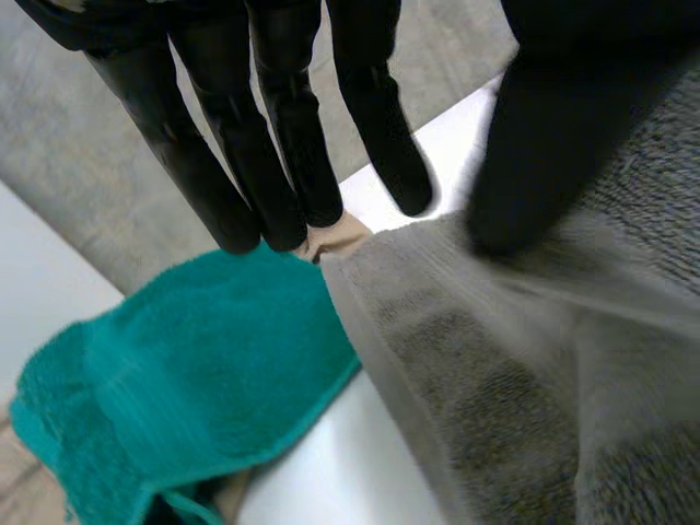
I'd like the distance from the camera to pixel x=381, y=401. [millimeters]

Pixel x=381, y=401 sits about 235 millimeters away.

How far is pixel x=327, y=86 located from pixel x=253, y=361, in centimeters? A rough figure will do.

Just about 41 centimeters.

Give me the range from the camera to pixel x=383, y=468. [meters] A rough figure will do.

Looks like 0.20 meters.

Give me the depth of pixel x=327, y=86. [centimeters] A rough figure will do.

Depth: 57 centimeters.

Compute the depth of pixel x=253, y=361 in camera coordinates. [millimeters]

It's roughly 287 millimeters from the lens.

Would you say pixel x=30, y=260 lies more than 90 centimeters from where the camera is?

no

